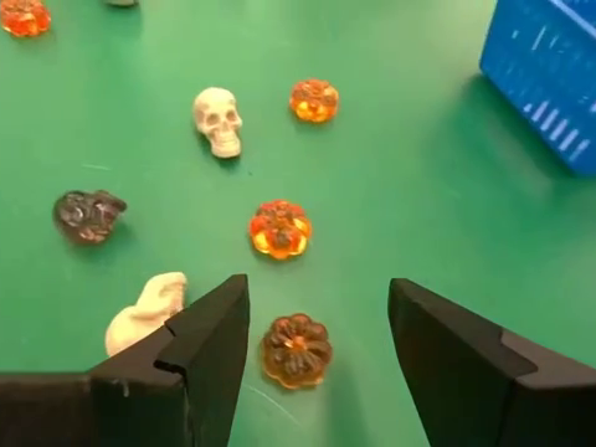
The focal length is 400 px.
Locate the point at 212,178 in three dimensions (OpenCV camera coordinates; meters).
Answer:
(-0.035, -0.019, 0.165)

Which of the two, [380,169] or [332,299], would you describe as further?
[380,169]

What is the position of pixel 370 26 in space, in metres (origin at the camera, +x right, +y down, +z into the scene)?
(0.045, -0.124, 0.254)

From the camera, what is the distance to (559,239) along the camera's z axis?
16.7cm

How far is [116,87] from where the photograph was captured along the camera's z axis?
0.191m

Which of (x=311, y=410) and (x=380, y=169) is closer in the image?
(x=311, y=410)

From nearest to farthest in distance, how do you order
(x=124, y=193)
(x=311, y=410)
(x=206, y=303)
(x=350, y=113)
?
1. (x=206, y=303)
2. (x=311, y=410)
3. (x=124, y=193)
4. (x=350, y=113)

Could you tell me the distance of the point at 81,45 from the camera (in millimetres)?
206

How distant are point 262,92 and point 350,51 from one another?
0.222ft

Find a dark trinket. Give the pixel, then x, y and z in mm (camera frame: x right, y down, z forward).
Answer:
[88, 214], at (-74, -3, 140)

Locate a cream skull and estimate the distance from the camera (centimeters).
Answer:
[217,121], 17.3 centimeters

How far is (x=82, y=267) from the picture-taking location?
135 mm

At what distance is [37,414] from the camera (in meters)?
0.034

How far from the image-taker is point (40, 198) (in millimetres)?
150

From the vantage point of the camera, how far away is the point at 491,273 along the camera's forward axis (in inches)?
6.03

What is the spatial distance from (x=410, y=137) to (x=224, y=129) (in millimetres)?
89

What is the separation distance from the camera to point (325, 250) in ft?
0.492

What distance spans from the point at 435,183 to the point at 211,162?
0.098 metres

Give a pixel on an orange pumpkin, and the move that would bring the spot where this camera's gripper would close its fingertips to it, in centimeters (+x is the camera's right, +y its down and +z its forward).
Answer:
(298, 350), offset (-0.7, 2.0, 1.5)

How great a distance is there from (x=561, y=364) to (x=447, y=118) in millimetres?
167
